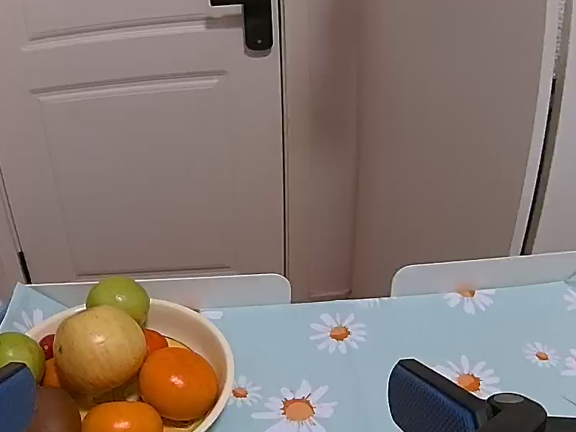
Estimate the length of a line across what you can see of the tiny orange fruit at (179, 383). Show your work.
Physical size ≈ 6.2 cm
Edge pixels: (147, 356), (209, 409)
Size in the image = √((209 − 147)² + (409 − 356)²) = 82 px
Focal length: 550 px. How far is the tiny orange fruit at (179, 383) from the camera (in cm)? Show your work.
Depth = focal length × physical size / size in the image = 550 × 6.2 / 82 = 41.6 cm
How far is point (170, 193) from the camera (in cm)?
145.6
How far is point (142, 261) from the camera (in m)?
1.569
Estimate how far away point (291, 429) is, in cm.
41.4
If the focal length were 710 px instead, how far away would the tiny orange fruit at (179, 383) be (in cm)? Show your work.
Depth = focal length × physical size / size in the image = 710 × 6.2 / 82 = 53.7 cm
